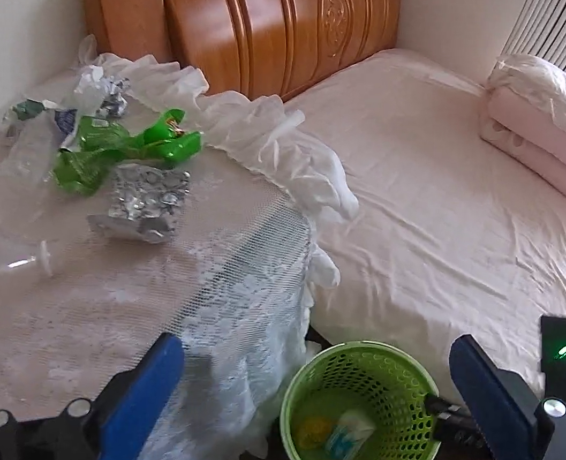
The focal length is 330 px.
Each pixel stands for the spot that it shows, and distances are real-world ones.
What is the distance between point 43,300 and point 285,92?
0.901m

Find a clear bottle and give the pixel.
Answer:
(11, 266)

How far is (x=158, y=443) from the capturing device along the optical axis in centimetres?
26.7

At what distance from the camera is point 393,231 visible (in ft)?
2.311

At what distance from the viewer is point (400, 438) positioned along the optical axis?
20.37 inches

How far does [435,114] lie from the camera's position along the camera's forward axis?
1069mm

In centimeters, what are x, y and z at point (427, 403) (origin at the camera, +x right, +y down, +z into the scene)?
(11.7, 14.3, 22.6)

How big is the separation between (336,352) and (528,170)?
1030mm

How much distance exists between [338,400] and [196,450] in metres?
0.370

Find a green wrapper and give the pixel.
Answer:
(123, 154)

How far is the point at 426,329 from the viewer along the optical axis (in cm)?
55.9

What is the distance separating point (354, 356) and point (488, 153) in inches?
34.79

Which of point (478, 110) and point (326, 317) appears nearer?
point (326, 317)

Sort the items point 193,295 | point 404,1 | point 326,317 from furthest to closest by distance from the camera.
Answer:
1. point 404,1
2. point 326,317
3. point 193,295

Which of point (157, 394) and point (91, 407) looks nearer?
point (91, 407)

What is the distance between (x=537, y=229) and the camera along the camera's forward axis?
776 millimetres

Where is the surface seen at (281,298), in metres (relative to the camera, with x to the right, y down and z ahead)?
(-0.002, 0.069, 0.330)

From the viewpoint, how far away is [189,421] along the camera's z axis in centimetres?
29.5

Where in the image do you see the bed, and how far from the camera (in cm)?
(456,196), 80.8 cm

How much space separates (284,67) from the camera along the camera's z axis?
0.869m
